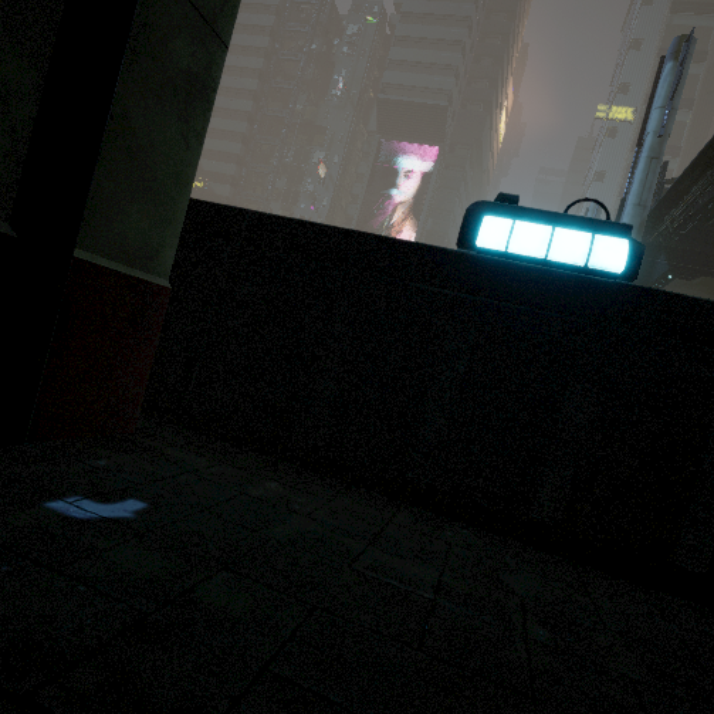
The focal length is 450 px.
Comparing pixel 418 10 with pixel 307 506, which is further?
pixel 418 10

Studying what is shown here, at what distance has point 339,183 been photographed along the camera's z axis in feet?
215

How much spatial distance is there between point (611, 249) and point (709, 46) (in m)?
76.4

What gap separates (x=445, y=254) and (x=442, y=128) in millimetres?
60794

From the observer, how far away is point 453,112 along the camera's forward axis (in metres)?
59.0

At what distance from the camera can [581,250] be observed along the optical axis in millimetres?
3237

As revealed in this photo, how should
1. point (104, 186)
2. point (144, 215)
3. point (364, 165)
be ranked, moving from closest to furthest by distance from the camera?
point (104, 186), point (144, 215), point (364, 165)

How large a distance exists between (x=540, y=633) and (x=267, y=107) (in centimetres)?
7661

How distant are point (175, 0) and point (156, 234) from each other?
4.61 feet

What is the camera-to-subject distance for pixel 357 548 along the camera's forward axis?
7.79ft

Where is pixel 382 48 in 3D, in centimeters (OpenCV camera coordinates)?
(422, -4766, 7246)

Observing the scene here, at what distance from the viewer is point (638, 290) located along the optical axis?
10.3 feet

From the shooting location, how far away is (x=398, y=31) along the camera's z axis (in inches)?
2278

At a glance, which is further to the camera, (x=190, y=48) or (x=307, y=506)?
(x=190, y=48)

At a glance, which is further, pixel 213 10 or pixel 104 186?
pixel 213 10

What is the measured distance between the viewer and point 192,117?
130 inches

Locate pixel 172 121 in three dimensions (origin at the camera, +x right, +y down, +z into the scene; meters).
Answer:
(-1.21, -1.55, 3.15)

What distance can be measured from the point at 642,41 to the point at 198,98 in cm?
7988

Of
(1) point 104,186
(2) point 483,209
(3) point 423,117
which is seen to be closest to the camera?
(1) point 104,186

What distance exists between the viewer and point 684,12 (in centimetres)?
5617

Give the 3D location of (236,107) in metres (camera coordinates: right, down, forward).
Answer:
(-16.52, -34.54, 65.66)

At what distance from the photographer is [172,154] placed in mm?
3211

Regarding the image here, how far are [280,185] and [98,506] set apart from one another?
69.2m
